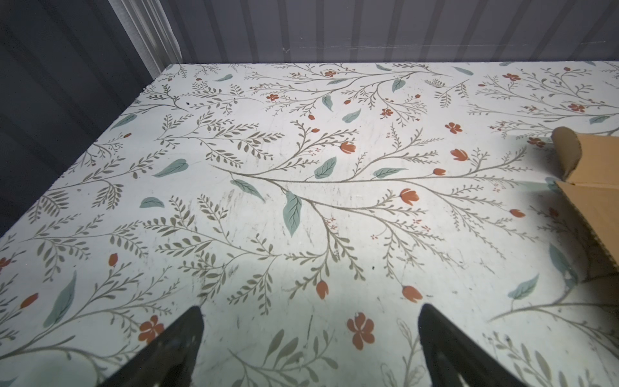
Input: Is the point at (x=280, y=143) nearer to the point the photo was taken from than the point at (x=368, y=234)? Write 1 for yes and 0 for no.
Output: 0
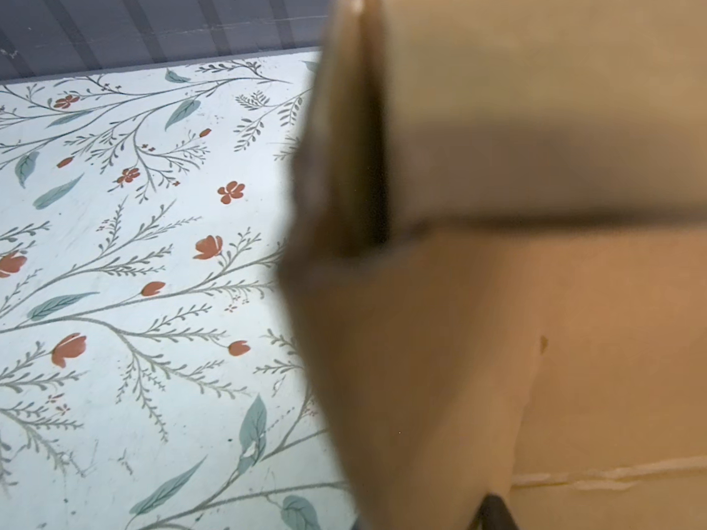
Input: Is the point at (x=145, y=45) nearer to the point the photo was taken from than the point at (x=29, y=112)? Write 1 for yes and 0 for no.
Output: 0
